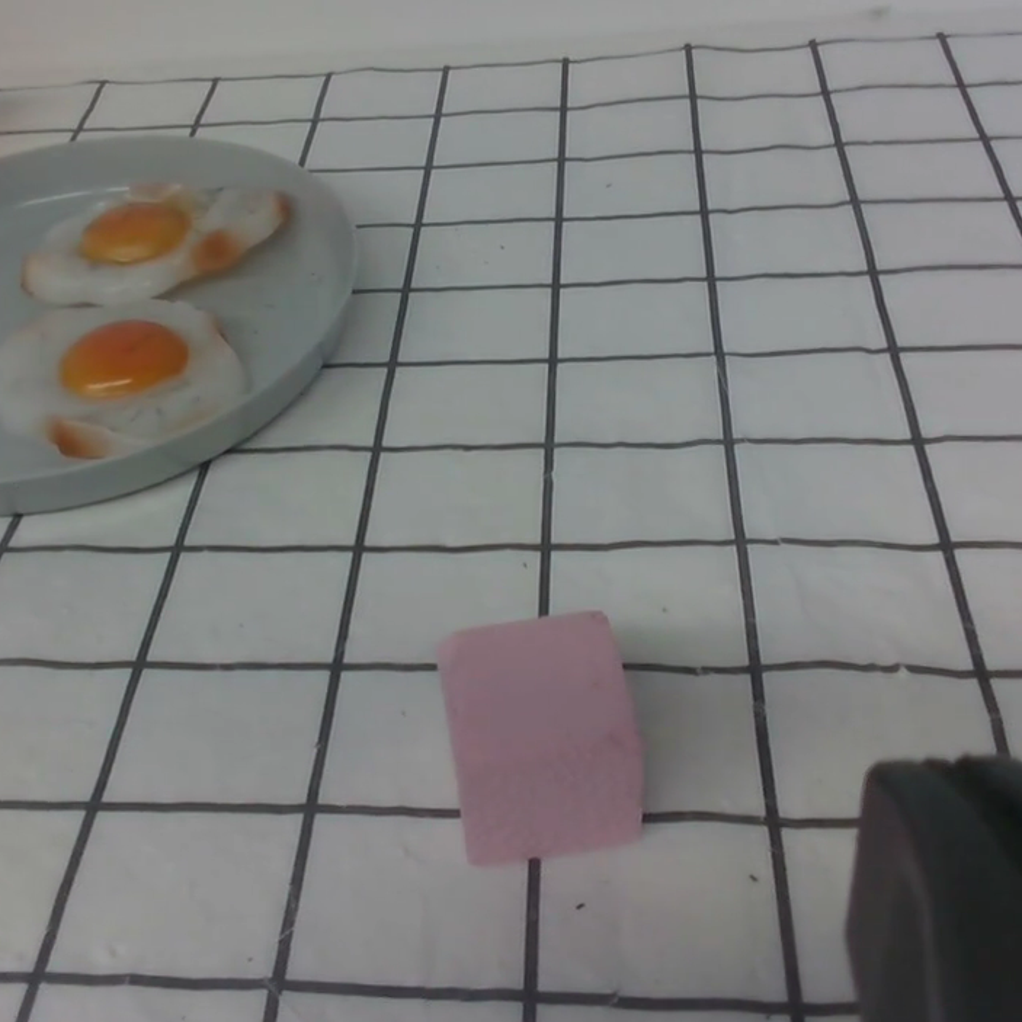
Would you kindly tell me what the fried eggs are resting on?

The fried eggs are on a round grey plate.

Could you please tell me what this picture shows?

The picture shows a pink block and a grey plate holding two fried eggs on a white surface with a black grid, with a dark object at the lower right edge.

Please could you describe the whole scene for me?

A white surface with dark grid lines fills most of the view. A round grey plate with two fried eggs, which may be toys, sits at the upper left, and a pink block stands near the lower middle. A dark, blurry shape, probably part of the gripper, pokes in at the lower right.

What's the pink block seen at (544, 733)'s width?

~35mm

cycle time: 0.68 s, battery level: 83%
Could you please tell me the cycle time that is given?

0.68 s

